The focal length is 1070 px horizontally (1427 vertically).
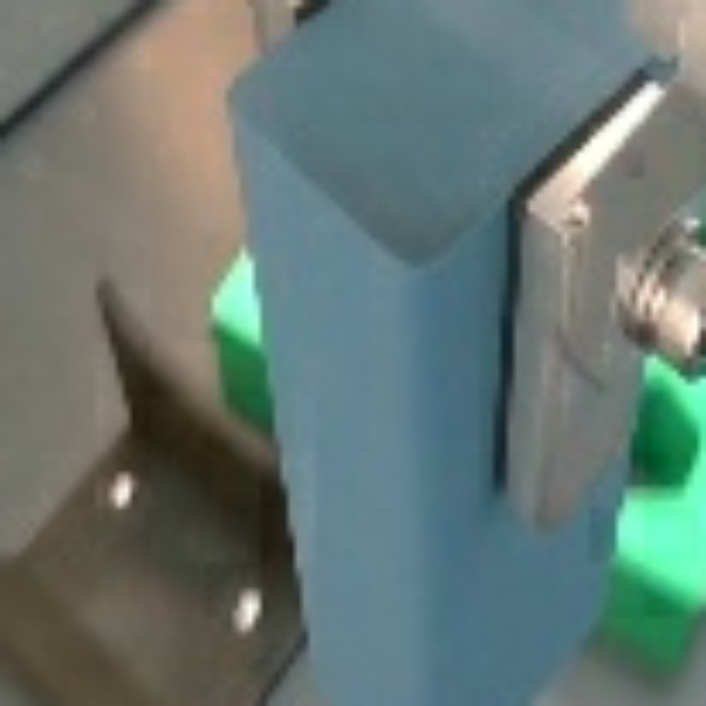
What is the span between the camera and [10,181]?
597 millimetres

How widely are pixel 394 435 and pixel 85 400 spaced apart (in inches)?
16.53

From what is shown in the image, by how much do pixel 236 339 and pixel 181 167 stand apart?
143 mm

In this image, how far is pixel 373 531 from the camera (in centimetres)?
13.9

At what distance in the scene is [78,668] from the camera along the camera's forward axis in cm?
42.3

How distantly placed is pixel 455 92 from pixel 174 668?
0.354 metres

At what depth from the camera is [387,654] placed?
154mm

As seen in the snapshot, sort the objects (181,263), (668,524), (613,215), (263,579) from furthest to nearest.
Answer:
(181,263)
(263,579)
(668,524)
(613,215)

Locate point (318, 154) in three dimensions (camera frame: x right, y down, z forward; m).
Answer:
(-0.003, -0.015, 0.117)

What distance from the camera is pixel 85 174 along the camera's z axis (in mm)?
598

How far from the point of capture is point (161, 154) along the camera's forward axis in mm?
604

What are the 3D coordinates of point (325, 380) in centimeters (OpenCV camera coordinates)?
(-0.3, 0.3, 13.1)

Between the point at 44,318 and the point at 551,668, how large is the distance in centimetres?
41.3

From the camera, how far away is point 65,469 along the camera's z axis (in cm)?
50.3

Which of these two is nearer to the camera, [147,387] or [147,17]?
[147,387]

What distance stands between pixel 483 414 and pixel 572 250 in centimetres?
2.6

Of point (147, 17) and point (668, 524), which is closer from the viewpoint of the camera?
point (668, 524)

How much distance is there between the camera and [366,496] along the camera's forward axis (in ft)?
0.446

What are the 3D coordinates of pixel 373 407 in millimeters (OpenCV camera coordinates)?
(2, 5, 125)

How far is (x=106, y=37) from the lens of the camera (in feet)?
2.133

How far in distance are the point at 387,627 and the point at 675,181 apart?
6.5cm

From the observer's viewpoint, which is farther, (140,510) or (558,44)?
(140,510)

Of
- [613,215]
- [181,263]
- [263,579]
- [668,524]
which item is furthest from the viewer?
[181,263]
